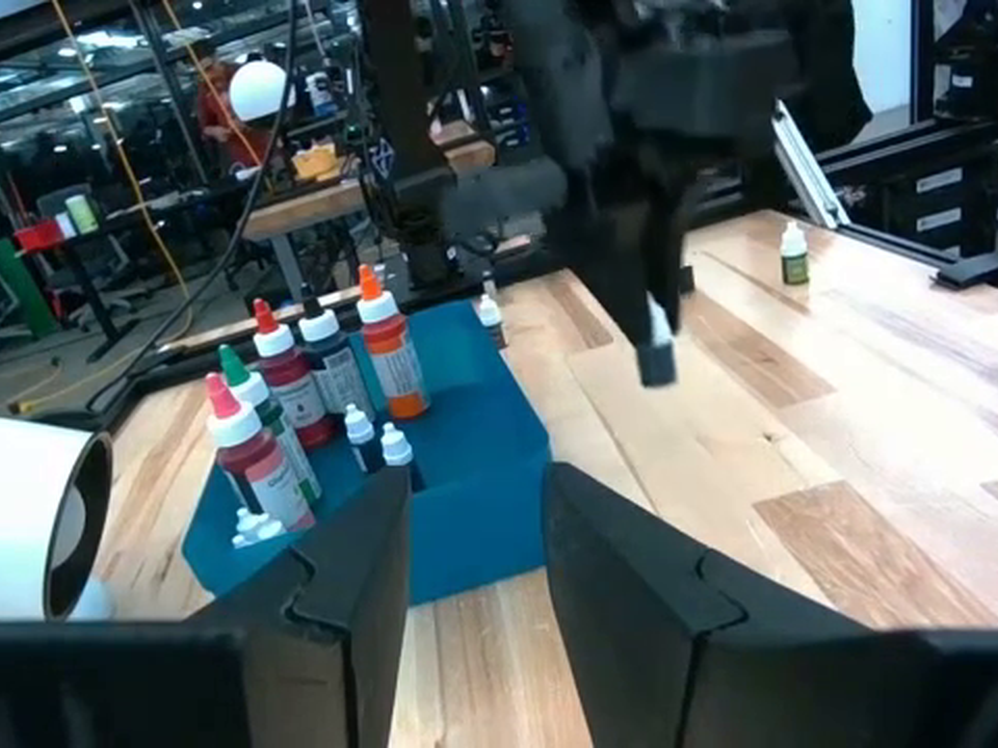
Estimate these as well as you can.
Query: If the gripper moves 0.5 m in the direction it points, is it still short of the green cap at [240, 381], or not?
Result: No.
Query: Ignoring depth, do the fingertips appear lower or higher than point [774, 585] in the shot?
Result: Higher.
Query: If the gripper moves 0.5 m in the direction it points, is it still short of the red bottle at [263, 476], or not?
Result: No.
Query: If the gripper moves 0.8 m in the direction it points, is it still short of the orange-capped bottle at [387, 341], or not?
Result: No.
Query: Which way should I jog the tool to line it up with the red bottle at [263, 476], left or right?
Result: Left.
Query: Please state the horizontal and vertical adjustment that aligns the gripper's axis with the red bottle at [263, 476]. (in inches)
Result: Left 3.9 in, down 4.9 in.
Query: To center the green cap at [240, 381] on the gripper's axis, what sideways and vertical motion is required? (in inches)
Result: Left 4.6 in, down 3.2 in.
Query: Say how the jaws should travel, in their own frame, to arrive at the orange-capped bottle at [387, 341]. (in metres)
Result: Left 0.034 m, down 0.083 m, forward 0.365 m.
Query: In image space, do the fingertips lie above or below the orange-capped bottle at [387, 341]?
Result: Below.
